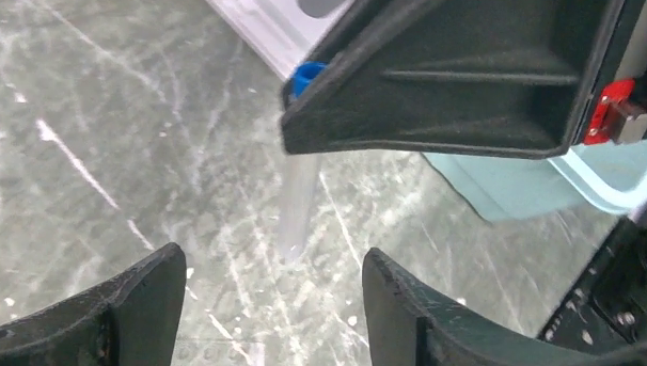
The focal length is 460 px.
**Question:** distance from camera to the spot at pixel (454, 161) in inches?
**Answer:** 16.8

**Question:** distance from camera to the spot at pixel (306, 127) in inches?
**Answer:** 5.4

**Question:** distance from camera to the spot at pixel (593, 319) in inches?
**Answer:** 18.0

